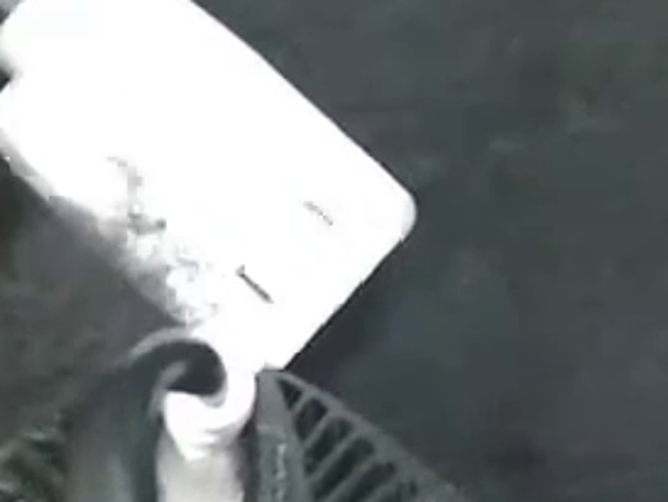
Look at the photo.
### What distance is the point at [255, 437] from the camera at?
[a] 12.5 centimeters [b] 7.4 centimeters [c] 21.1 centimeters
[a]

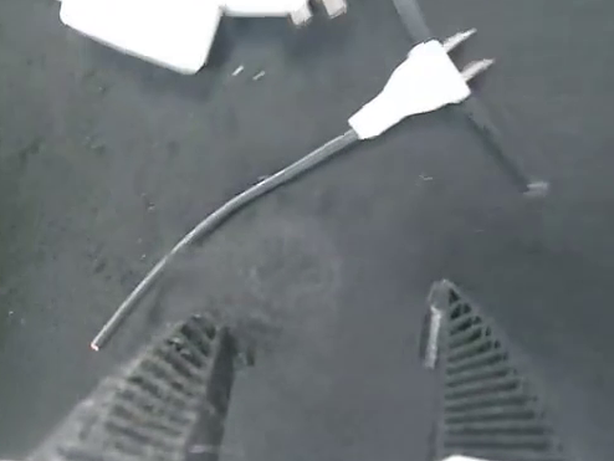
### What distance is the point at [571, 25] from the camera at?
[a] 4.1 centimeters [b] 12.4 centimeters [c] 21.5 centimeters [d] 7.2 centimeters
[c]

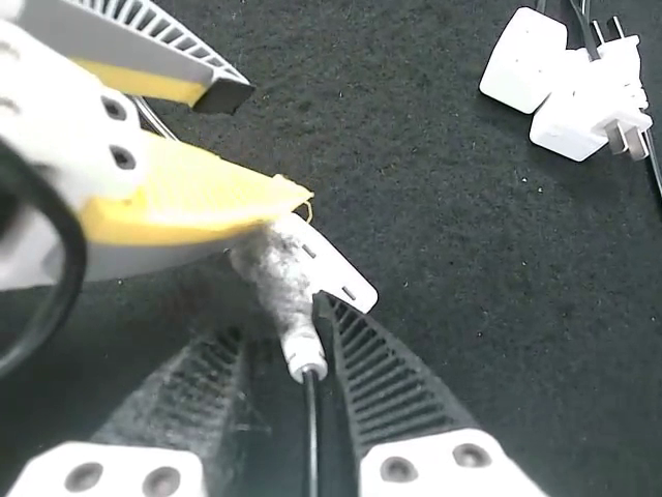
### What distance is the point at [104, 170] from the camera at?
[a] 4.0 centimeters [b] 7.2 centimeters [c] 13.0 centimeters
[b]

